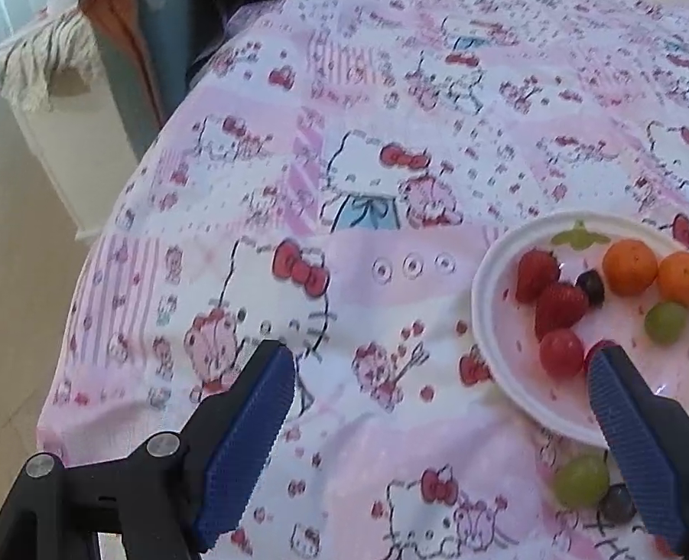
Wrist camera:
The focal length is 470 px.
### From the camera, how far is the surface at <58, 274>? (in centimeters) Round it.
104

### For the surface at <136, 339> and the surface at <495, 494>, which is farther from the camera?
surface at <136, 339>

### How far would I have to move to get from the surface at <277, 538> to the surface at <268, 278> in a straight line? (in centimeters) Round it.
17

